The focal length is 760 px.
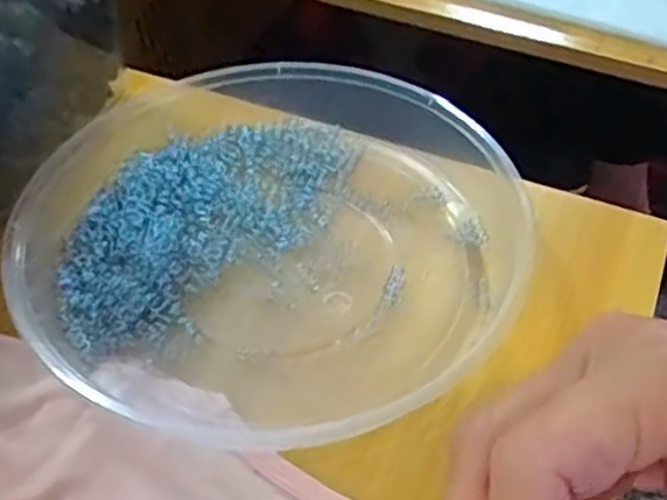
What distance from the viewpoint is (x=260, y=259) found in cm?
38.5

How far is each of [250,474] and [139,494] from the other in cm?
4.4

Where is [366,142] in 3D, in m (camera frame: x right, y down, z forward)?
(0.020, -0.061, 0.444)

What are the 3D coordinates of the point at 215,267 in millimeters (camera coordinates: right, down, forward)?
(-57, 9, 381)

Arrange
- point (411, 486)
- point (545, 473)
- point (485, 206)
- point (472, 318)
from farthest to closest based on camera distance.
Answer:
1. point (485, 206)
2. point (472, 318)
3. point (411, 486)
4. point (545, 473)

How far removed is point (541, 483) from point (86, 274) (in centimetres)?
27.3

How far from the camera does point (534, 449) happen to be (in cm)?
15.8

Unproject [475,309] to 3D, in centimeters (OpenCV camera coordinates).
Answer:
(6.8, 2.8, 36.0)

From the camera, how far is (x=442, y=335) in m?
0.35

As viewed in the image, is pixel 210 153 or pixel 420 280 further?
pixel 210 153

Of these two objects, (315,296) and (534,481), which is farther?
(315,296)

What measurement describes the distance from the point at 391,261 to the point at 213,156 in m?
0.12

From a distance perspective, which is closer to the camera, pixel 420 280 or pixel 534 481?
pixel 534 481

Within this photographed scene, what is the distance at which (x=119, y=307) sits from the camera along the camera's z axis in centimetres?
36.2

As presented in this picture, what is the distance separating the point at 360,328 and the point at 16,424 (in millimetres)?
153

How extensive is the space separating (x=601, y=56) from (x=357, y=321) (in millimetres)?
330

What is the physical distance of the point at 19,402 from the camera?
342 mm

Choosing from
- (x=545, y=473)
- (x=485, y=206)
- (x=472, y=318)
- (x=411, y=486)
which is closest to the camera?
(x=545, y=473)

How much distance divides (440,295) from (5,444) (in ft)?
0.66

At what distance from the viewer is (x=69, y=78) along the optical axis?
417 millimetres

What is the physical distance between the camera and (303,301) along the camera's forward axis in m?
0.37

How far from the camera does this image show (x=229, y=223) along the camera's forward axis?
0.40 m

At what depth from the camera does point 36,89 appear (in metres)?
0.39
